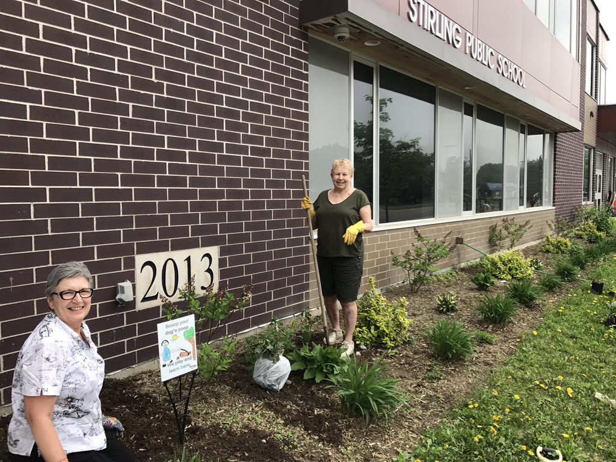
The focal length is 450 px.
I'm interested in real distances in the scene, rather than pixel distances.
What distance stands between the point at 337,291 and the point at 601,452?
2307 mm

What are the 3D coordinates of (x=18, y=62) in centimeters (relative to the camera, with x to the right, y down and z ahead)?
(-192, -112, 299)

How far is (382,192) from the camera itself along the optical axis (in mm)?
7207

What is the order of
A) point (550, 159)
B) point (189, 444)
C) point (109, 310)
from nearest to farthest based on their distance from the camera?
point (189, 444) < point (109, 310) < point (550, 159)

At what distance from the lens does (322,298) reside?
418 cm

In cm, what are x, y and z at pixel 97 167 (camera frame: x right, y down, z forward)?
(-162, -49, 345)

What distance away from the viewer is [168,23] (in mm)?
3898

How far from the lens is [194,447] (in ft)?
8.98

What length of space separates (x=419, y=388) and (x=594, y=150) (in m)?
20.9

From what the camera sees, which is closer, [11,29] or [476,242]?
[11,29]

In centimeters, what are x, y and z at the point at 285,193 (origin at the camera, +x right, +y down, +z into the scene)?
(-27, -44, 531)

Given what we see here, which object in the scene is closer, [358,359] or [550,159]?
[358,359]

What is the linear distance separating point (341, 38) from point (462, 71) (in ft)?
9.61

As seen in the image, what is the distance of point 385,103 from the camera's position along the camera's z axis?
7.21 meters

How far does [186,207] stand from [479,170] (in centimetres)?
809

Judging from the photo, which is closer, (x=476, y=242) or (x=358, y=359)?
(x=358, y=359)

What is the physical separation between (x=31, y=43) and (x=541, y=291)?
6866 millimetres

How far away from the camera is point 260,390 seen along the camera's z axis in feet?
11.5

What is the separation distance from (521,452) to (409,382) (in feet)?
3.88

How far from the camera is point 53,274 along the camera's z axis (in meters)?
2.01

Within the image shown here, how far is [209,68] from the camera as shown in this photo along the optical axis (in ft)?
14.0

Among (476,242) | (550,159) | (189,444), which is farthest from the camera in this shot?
(550,159)

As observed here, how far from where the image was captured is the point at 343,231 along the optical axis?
422cm
